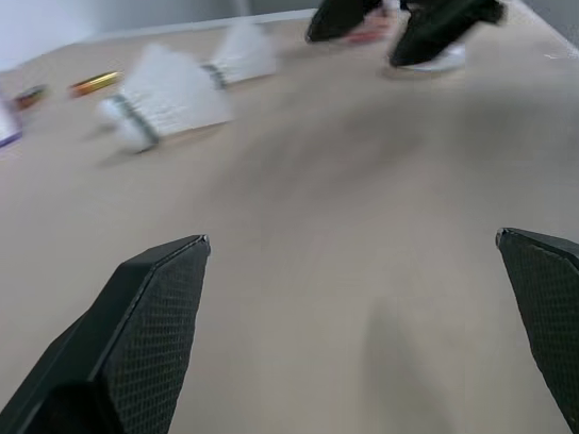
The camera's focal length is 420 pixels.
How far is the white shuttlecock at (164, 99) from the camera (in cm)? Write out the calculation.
Actual size ~ 8.3 cm
Opposite edges: (117, 133), (205, 71)
Apparent size = sqrt((205 - 117)**2 + (133 - 71)**2) = 108 px
Depth = focal length * actual size / apparent size = 420 * 8.3 / 108 = 32.3 cm
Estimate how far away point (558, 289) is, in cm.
7.6
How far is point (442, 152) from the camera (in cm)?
24.0
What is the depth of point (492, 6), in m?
0.23
